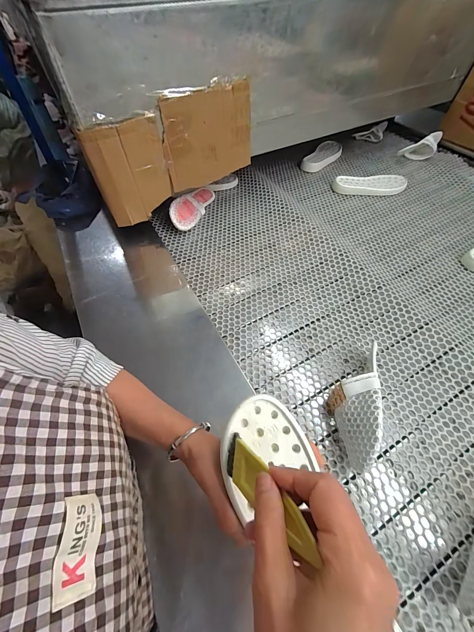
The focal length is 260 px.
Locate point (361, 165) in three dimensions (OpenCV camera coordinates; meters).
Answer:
(0.479, -0.584, 1.018)

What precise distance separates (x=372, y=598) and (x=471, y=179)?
1.26m

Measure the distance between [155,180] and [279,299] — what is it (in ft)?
1.39

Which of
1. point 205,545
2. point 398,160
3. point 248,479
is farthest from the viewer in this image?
point 398,160

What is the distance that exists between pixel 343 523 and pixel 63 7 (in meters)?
0.71

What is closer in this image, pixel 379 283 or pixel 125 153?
pixel 125 153

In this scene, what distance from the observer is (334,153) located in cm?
102.0

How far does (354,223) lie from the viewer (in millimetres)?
795

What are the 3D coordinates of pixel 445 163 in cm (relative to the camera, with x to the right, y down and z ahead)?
(77.8, -57.1, 99.3)

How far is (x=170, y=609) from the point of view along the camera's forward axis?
0.30m

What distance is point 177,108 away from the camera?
55.4cm

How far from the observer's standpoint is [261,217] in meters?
0.82

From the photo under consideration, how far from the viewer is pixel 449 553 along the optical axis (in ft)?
1.18

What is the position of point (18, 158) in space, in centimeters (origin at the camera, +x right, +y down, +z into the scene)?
(-134.5, -96.4, 154.9)

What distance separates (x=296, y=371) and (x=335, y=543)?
38.2 centimetres

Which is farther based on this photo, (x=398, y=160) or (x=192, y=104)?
(x=398, y=160)

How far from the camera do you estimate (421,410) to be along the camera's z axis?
471mm

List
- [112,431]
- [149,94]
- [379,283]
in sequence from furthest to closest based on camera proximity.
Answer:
[379,283] → [149,94] → [112,431]

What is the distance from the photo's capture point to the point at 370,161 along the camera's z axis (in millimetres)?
1028

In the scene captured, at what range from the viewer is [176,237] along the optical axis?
749mm

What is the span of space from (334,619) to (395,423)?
0.41m

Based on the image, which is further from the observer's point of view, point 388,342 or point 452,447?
point 388,342

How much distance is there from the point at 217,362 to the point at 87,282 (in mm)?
377
